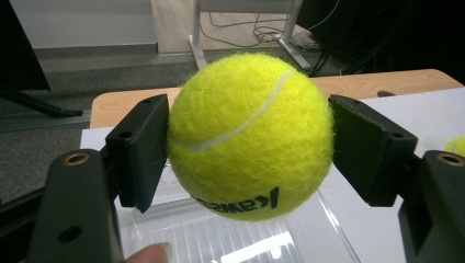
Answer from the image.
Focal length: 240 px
0.2 m of clearance, enough for the tennis ball? Yes or no?
Answer: Yes.
For this image, determine the depth of the tennis ball. (Unit: m) Answer in a sentence.
Answer: Its depth is about 0.080 m.
